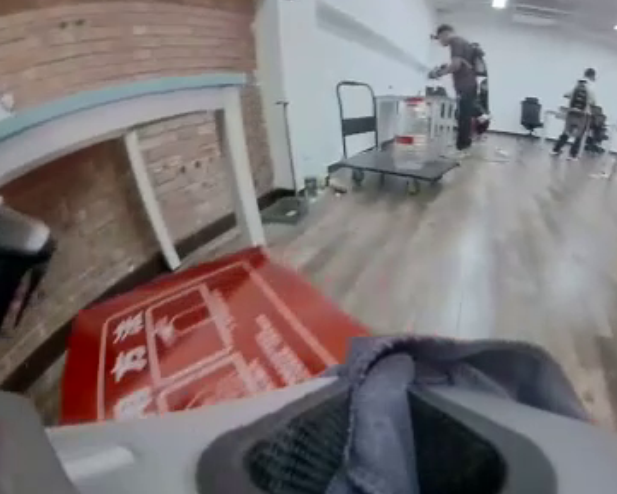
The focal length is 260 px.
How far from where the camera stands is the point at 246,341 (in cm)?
16.0

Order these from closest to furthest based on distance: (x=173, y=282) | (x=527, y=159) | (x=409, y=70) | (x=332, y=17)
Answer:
(x=173, y=282) < (x=332, y=17) < (x=527, y=159) < (x=409, y=70)

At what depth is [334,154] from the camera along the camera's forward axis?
2539 mm

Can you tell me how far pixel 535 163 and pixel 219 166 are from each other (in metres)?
3.61

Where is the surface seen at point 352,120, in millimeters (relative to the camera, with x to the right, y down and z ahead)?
(332, -1069, 2048)

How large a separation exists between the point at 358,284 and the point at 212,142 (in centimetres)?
116.9

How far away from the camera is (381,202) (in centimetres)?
172.1

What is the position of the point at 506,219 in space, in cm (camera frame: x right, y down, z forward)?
(120.0, -18.5, 127.9)

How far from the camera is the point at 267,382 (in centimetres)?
13.2

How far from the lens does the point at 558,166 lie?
7.566 ft

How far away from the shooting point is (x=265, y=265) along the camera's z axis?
0.24m

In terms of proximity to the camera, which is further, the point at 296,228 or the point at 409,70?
the point at 409,70

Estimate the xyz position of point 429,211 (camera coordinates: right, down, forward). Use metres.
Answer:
(0.756, -0.237, 1.504)

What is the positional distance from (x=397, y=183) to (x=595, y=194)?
6.631ft

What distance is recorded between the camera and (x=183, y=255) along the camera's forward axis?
1448 millimetres

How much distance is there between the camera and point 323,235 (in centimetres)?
142.4

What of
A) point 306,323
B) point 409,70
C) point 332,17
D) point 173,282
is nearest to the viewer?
point 306,323

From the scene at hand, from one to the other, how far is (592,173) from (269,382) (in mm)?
4292

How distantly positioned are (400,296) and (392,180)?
59.24 inches

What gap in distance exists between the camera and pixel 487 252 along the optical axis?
1.03 metres

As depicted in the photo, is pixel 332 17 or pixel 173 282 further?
pixel 332 17

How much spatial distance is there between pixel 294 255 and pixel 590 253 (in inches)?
62.23
